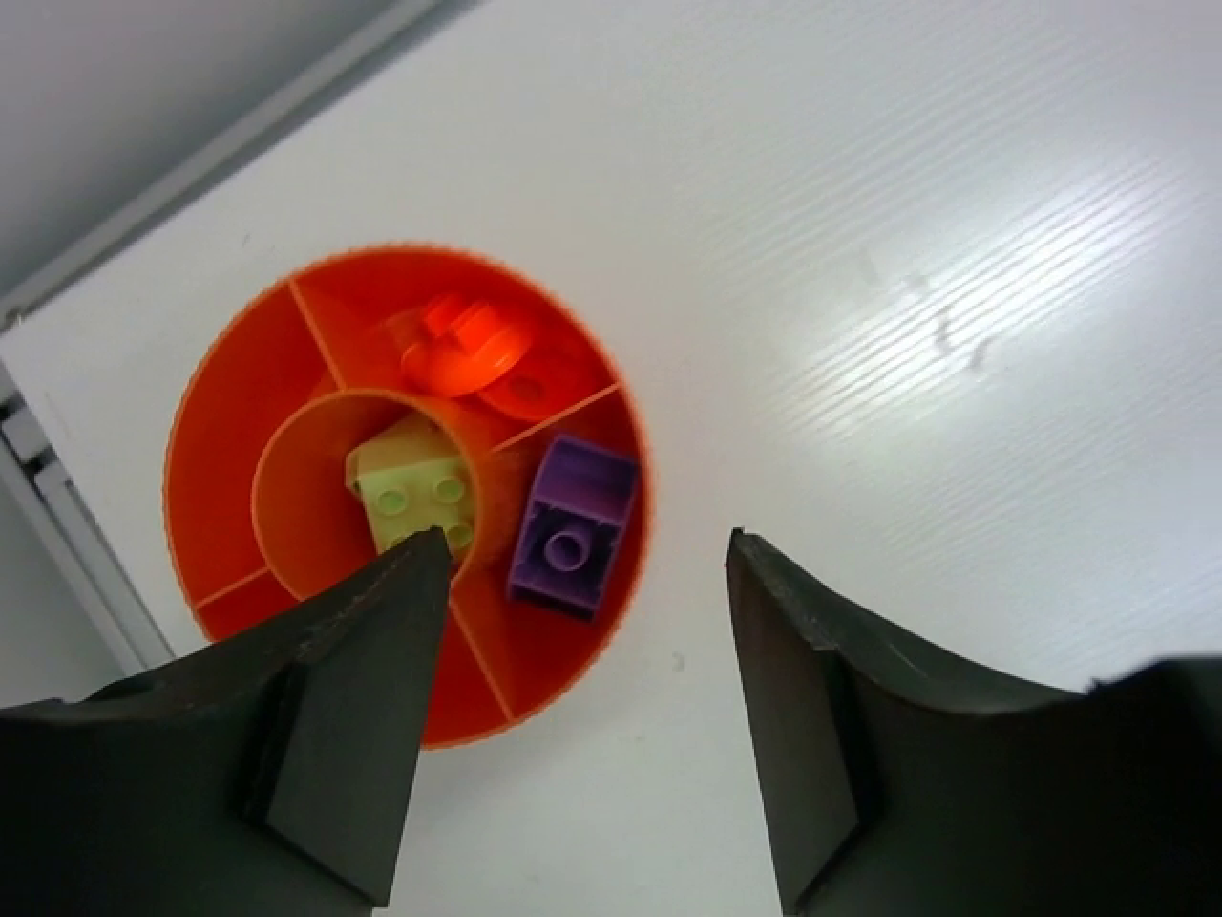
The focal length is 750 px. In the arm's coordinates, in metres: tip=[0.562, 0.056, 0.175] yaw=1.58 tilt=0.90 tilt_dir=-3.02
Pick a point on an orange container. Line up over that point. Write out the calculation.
Orange container: pixel (302, 381)
Where the gripper would land: (629, 527)
Gap right in the picture ≈ -0.121 m
Gap up in the picture ≈ 0.049 m
Picture right, in the arm's axes = (cos(yaw), sin(yaw)) = (cos(1.58), sin(1.58)) = (-0.009, 1.000)
Picture up, in the arm's axes = (-sin(yaw), cos(yaw)) = (-1.000, -0.009)
Move = gap right × picture right + gap up × picture up = -0.121 × (-0.009, 1.000) + 0.049 × (-1.000, -0.009) = (-0.048, -0.121) m
Target = tip + move = (0.562, 0.056) + (-0.048, -0.121) = (0.514, -0.065) m
Distance to move = √((-0.048)² + (-0.121)²) = 0.130 m
Lined up already (within 0.02 m)? 0.130 ≥ 0.02, so no
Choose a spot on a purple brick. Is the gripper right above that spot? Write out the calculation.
Purple brick: pixel (583, 495)
Where the gripper would land: (629, 527)
Gap right in the picture ≈ -0.015 m
Gap up in the picture ≈ 0.009 m
Picture right, in the arm's axes = (cos(yaw), sin(yaw)) = (cos(1.58), sin(1.58)) = (-0.009, 1.000)
Picture up, in the arm's axes = (-sin(yaw), cos(yaw)) = (-1.000, -0.009)
Move = gap right × picture right + gap up × picture up = -0.015 × (-0.009, 1.000) + 0.009 × (-1.000, -0.009) = (-0.009, -0.015) m
Target = tip + move = (0.562, 0.056) + (-0.009, -0.015) = (0.553, 0.041) m
Distance to move = √((-0.009)² + (-0.015)²) = 0.017 m
Lined up (within 0.02 m)? 0.017 < 0.02, so yes
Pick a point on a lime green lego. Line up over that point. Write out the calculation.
Lime green lego: pixel (409, 478)
Where the gripper would land: (629, 527)
Gap right in the picture ≈ -0.060 m
Gap up in the picture ≈ 0.015 m
Picture right, in the arm's axes = (cos(yaw), sin(yaw)) = (cos(1.58), sin(1.58)) = (-0.009, 1.000)
Picture up, in the arm's axes = (-sin(yaw), cos(yaw)) = (-1.000, -0.009)
Move = gap right × picture right + gap up × picture up = -0.060 × (-0.009, 1.000) + 0.015 × (-1.000, -0.009) = (-0.014, -0.060) m
Target = tip + move = (0.562, 0.056) + (-0.014, -0.060) = (0.548, -0.004) m
Distance to move = √((-0.014)² + (-0.060)²) = 0.062 m
Lined up already (within 0.02 m)? 0.062 ≥ 0.02, so no
